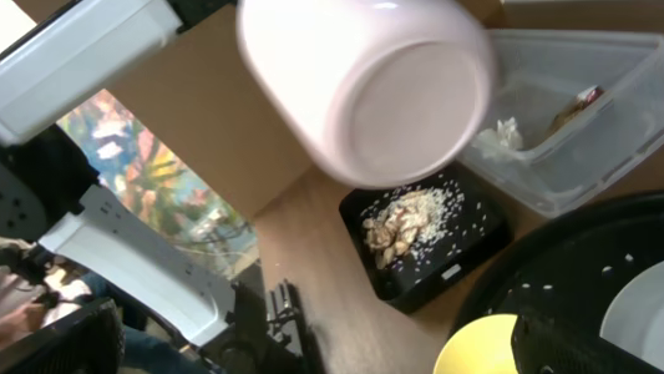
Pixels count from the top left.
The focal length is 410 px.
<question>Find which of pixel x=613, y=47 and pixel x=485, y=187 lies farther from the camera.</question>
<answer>Pixel x=485, y=187</answer>
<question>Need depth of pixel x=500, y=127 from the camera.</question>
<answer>58 centimeters</answer>
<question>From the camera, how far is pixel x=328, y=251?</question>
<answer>71 centimeters</answer>
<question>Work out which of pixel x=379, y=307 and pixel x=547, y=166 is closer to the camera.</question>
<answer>Pixel x=547, y=166</answer>
